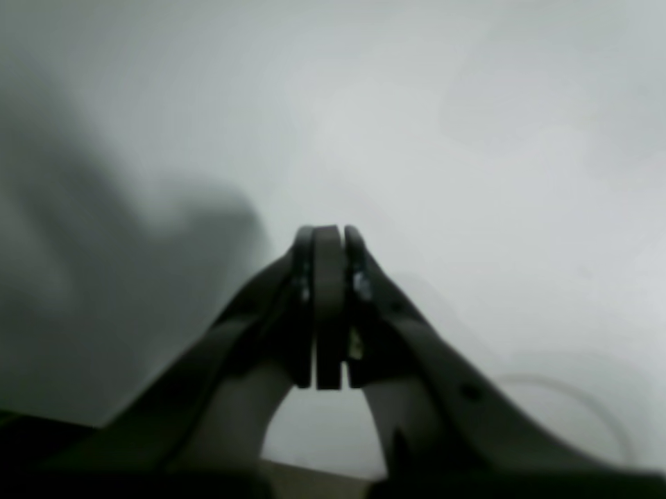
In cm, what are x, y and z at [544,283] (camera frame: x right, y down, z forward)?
(8.5, 1.4, 15.4)

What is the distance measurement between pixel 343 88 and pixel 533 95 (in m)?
0.079

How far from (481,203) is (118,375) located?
219 mm

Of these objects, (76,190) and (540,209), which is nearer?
(540,209)

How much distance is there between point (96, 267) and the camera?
0.713ft

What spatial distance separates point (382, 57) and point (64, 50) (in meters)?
0.182

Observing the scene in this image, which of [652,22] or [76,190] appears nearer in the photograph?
[652,22]

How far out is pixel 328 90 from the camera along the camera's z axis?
17.6 cm

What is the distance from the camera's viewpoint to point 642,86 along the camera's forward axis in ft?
0.466

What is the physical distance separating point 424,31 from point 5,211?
25.8cm

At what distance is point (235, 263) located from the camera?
195 millimetres

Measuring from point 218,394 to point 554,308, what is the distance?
142mm

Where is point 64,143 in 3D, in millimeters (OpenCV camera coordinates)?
(-155, -61, 213)

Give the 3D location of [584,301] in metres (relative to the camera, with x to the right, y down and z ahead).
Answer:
(0.099, 0.020, 0.150)

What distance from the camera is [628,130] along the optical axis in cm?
14.3

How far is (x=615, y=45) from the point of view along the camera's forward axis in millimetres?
144

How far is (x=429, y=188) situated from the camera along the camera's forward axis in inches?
6.51

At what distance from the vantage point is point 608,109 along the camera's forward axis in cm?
14.5

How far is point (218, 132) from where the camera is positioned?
19.2 centimetres

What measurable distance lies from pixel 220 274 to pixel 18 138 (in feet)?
0.502
